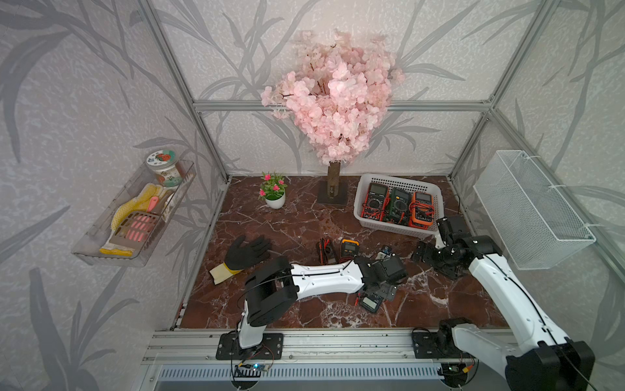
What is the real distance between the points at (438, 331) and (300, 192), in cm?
77.1
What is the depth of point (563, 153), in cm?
69.3
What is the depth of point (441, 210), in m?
0.978
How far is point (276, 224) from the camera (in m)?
1.048
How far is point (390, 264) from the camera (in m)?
0.631
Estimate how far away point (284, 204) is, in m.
1.109
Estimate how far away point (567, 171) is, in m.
0.692
